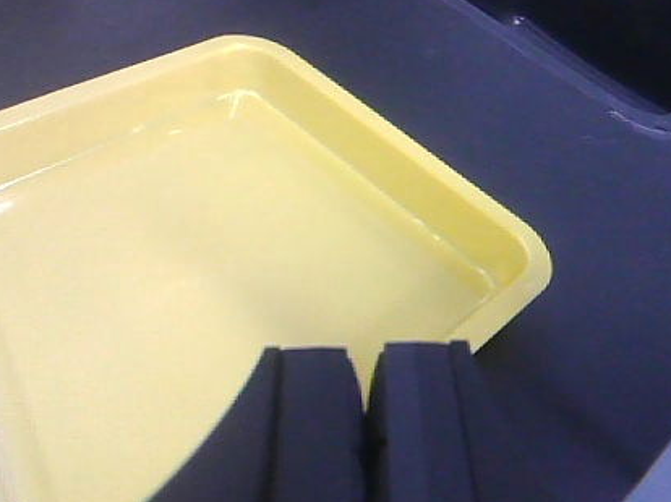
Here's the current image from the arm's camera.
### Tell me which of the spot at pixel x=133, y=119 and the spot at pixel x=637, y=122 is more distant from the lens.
spot at pixel x=637, y=122

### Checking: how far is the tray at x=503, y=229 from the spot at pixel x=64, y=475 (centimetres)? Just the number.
25.6

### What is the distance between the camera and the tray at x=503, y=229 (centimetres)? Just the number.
44.9

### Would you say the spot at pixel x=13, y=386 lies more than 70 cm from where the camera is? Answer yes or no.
no

